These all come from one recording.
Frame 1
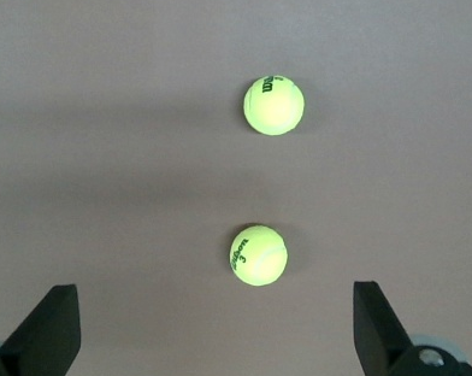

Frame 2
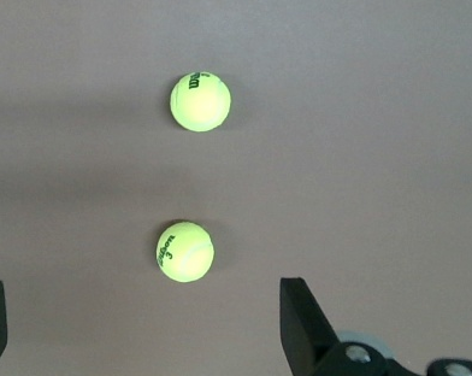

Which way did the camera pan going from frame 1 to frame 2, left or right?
Right

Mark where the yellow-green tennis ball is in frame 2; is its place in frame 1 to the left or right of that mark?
Right

